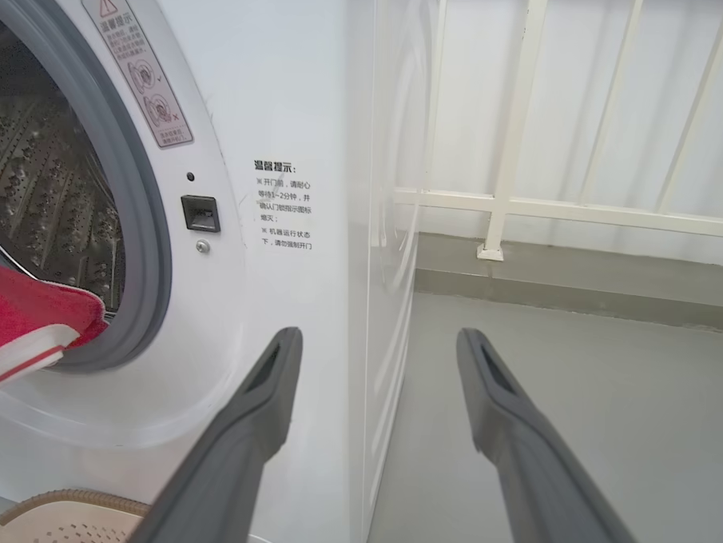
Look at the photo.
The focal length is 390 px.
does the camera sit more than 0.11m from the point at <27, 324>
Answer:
Yep.
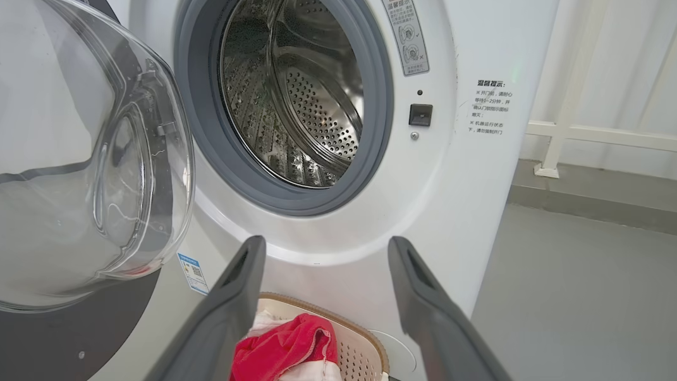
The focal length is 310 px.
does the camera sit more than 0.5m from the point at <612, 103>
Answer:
Yep.
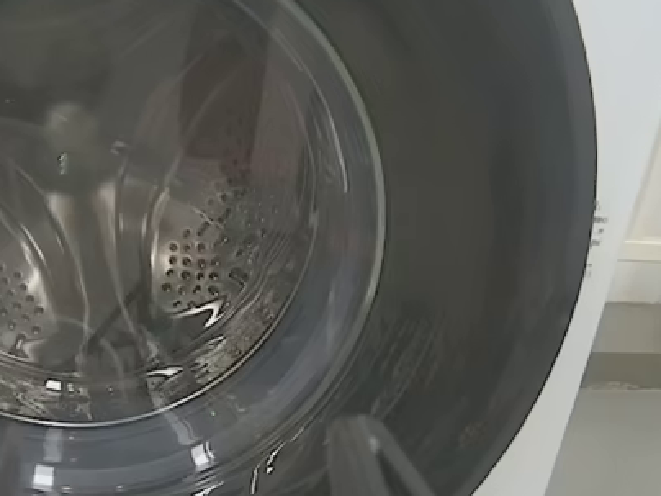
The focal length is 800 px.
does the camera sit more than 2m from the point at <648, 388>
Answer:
Nope.
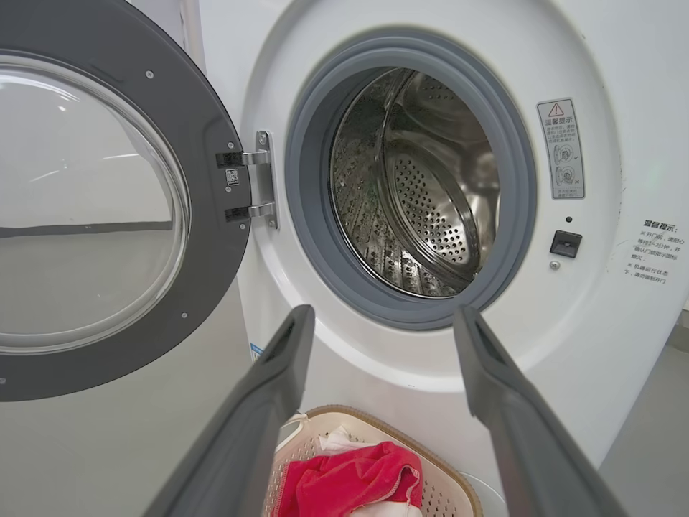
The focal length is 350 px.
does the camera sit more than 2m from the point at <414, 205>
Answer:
Nope.
